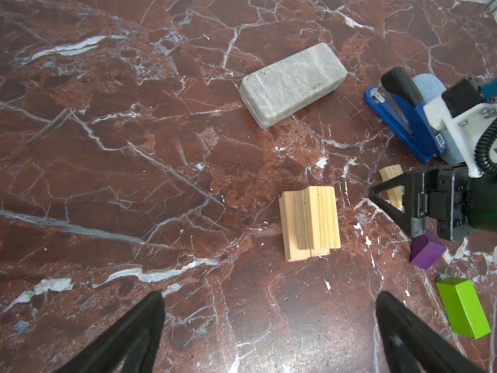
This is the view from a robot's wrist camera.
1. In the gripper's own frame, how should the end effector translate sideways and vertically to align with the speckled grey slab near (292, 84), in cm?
The gripper should go 3.3 cm right and 7.4 cm up.
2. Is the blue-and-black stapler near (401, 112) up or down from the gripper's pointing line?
You'd move up.
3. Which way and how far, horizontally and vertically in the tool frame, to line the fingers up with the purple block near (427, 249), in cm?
In gripper coordinates, pointing the fingers straight at the purple block near (427, 249) calls for a shift of 21.7 cm right and 11.4 cm down.
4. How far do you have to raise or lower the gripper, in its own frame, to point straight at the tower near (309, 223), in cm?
The TCP, moving up or down in the tool frame to center on the tower near (309, 223), needs to go 3.9 cm down.
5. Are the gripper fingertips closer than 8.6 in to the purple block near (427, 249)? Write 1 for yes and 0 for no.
0
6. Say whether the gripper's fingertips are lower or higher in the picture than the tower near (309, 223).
In the picture, the gripper's fingertips appear lower than the tower near (309, 223).
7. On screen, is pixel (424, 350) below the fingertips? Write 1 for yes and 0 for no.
1.
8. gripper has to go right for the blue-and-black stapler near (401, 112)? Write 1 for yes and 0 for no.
1
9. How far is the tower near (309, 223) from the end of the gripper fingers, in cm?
12.6 cm.
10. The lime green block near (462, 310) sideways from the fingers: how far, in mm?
Roughly 249 mm right.
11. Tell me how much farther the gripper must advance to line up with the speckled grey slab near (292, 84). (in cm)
About 26.4 cm, forward only.
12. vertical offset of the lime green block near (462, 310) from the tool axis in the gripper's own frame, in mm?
The TCP, moving up or down in the tool frame to center on the lime green block near (462, 310), needs to go 168 mm down.
